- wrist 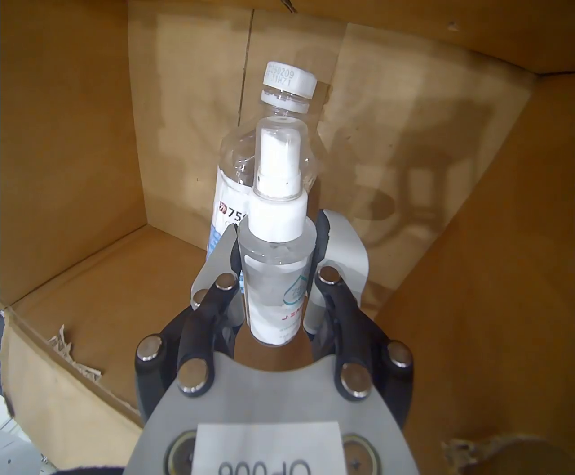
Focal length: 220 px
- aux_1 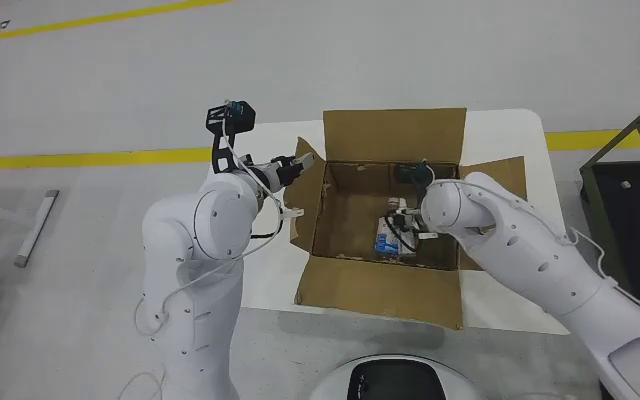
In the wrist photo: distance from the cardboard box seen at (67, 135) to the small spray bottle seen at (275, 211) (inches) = 7.5
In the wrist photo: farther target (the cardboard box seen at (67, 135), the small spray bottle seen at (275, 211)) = cardboard box
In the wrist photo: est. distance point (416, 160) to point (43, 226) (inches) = 11.2
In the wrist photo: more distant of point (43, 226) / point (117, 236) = point (117, 236)
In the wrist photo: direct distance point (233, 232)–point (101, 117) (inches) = 6.8
